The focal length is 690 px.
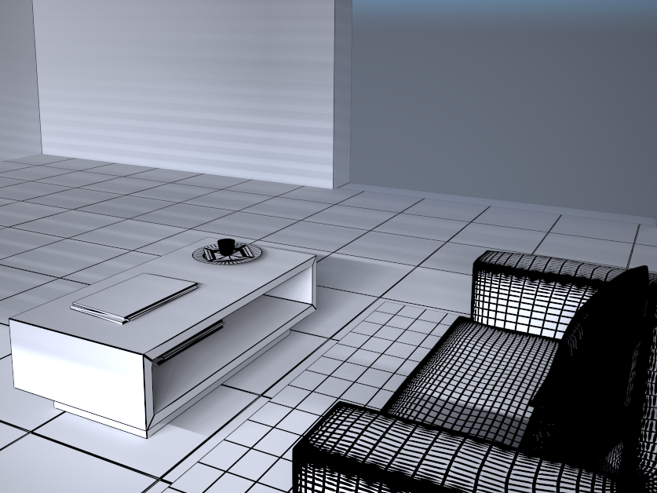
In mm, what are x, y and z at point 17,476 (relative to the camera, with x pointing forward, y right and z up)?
(2429, -1020, -746)

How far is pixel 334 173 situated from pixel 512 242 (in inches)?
84.8

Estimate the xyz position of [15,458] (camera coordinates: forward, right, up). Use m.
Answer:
(2.52, -1.07, -0.72)

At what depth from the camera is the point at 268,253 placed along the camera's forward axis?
3.43 m

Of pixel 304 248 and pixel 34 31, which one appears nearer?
pixel 304 248

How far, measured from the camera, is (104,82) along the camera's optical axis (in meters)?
7.57

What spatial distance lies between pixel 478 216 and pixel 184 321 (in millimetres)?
3515

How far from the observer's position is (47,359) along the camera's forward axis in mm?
2626

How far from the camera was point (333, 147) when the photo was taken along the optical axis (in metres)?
6.46

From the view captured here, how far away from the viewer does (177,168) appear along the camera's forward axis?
24.3ft

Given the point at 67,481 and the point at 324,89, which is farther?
the point at 324,89

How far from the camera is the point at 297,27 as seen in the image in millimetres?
6294

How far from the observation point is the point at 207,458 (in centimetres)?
251

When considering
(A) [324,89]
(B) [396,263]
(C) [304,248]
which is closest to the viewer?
(B) [396,263]

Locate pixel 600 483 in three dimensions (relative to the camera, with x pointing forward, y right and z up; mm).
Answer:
(1469, 557, -480)

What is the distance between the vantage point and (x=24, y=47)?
307 inches

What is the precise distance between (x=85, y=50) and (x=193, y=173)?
6.39ft

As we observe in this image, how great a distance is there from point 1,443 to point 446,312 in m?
2.14

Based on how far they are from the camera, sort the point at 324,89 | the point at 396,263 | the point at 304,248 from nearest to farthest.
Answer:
the point at 396,263 → the point at 304,248 → the point at 324,89

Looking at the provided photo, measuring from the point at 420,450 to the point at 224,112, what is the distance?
5783 millimetres

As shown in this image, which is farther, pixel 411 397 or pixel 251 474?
pixel 251 474

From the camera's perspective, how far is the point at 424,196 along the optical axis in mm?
6318

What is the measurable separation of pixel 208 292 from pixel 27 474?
0.89 m
